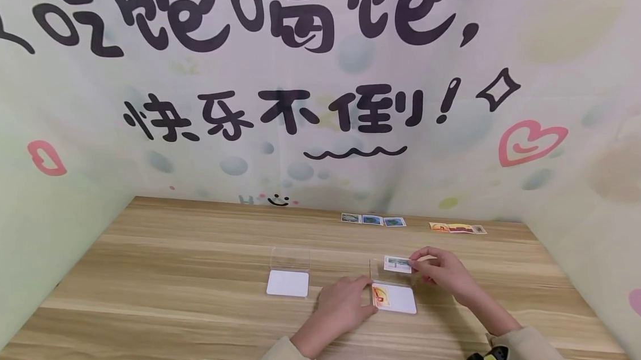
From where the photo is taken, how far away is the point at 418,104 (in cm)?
45.2

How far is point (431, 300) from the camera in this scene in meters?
0.53

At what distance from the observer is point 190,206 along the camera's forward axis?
673mm

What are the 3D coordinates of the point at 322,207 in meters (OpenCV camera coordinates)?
(0.005, 0.078, 0.688)

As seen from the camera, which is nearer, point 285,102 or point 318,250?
point 285,102

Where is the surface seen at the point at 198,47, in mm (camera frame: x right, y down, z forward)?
(-190, -228, 403)

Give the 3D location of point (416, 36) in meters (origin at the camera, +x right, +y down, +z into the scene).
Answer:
(0.132, -0.219, 0.374)

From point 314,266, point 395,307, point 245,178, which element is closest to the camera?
point 395,307

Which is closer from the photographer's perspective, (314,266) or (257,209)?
(314,266)

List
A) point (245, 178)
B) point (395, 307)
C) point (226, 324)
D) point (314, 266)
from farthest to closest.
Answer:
point (245, 178) > point (314, 266) > point (395, 307) > point (226, 324)

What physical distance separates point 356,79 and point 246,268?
441mm

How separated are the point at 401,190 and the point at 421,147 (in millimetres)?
143

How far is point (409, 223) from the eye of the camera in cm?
68.1

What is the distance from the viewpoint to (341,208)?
687 millimetres

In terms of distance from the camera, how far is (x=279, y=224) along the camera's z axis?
647 mm

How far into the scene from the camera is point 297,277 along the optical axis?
0.53 m

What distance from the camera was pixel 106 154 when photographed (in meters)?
0.56

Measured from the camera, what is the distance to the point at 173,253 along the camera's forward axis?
0.56 meters

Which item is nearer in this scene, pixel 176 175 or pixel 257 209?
pixel 176 175

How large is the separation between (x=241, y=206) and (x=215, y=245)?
137 mm

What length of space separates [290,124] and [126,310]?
463 millimetres

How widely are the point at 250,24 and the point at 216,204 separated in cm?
47.1

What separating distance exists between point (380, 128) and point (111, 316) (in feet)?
1.94
